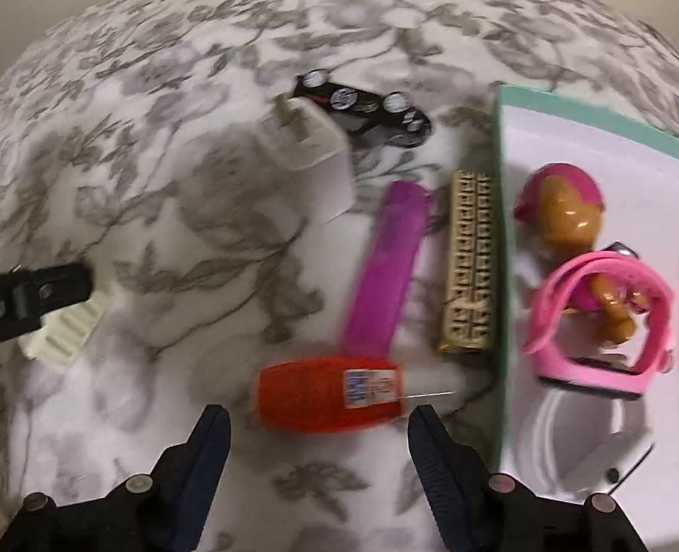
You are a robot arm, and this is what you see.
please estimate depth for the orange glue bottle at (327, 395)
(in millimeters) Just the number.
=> 121
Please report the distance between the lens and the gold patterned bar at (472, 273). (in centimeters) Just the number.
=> 13.9
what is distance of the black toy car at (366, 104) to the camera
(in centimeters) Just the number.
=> 16.0
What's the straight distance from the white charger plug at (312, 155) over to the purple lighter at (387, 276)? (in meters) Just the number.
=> 0.056
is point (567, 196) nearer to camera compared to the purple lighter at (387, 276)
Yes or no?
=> yes
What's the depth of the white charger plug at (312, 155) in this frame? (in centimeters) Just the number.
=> 13.6
